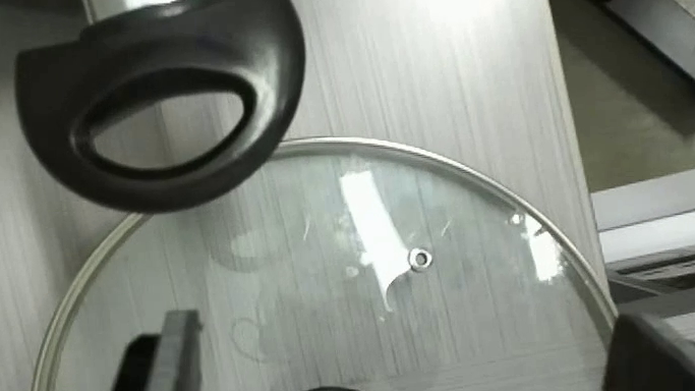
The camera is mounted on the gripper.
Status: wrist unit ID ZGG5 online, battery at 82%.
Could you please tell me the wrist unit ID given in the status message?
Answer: The wrist unit ID is ZGG5.
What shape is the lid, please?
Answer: The lid is round.
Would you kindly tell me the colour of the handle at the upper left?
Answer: It is black.
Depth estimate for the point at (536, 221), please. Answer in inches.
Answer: Roughly 12.1 inches.
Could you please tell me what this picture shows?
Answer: A clear glass lid with a metal rim lies on a pale, streaked surface, with a black looped handle at the upper left and dark gripper parts along the bottom edge.
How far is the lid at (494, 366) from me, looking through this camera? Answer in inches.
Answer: Roughly 12.1 inches.
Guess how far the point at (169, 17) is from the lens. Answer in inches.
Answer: Roughly 8.2 inches.
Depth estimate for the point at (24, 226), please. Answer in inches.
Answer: Roughly 11.9 inches.
